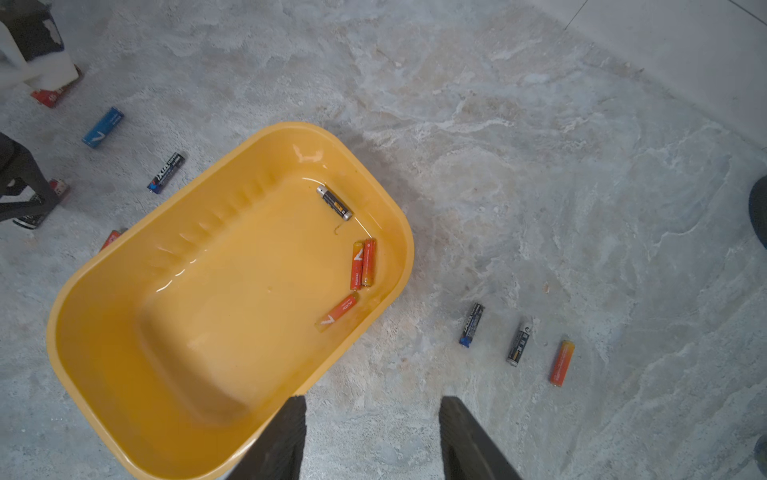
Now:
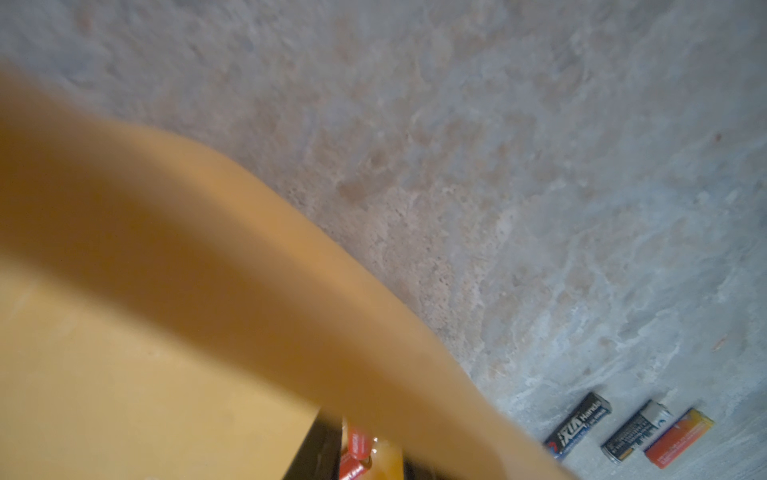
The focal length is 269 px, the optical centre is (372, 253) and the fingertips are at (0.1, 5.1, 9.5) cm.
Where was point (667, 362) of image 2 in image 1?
[517, 294]
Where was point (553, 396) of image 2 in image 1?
[452, 301]
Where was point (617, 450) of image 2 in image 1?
[515, 356]
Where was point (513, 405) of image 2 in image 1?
[430, 301]
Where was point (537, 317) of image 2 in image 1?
[428, 249]
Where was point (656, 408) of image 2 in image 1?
[526, 326]
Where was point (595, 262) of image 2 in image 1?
[446, 228]
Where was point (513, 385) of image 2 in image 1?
[427, 287]
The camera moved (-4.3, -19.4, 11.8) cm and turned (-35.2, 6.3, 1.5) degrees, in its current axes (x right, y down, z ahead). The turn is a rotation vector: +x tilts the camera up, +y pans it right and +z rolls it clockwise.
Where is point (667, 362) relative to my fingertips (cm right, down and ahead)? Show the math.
Match in image 1: (517, 294)
Lens distortion: small
Without the rotation = (517, 294) rotated by (35.2, -6.3, -1.5) degrees = (492, 117)
Parallax in y = 117 - 362 = -245 px
Pixels from centre = 117 - 253 = -136 px
Depth = (focal length × move down - pixels from centre × move ahead) / parallax = (269 × (-19.4) - (-136) × 11.8) / (-245) = (-5218.6 - (-1604.8)) / (-245) = -3613.8 / (-245) = 14.8 cm
Right of the camera ≈ 16.3 cm
Down from the camera ≈ 5.6 cm
Offset = (right, down, depth) - fingertips = (16.3, 5.6, 14.8) - (0.1, 5.1, 9.5) = (16.2, 0.5, 5.3) cm
Would the fingertips close on that exact spot? no
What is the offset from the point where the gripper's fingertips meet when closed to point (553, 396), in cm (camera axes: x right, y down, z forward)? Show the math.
Match in image 1: (452, 301)
Lens distortion: small
Without the rotation = (452, 301) rotated by (35.2, -6.3, -1.5) degrees = (424, 126)
Parallax in y = 126 - 396 = -270 px
Pixels from centre = 126 - 253 = -127 px
Depth = (focal length × move down - pixels from centre × move ahead) / parallax = (269 × (-19.4) - (-127) × 11.8) / (-270) = (-5218.6 - (-1498.6)) / (-270) = -3720 / (-270) = 13.8 cm
Right of the camera ≈ 9.3 cm
Down from the camera ≈ 6.8 cm
Offset = (right, down, depth) - fingertips = (9.3, 6.8, 13.8) - (0.1, 5.1, 9.5) = (9.2, 1.7, 4.3) cm
Would the fingertips close on that exact spot? no
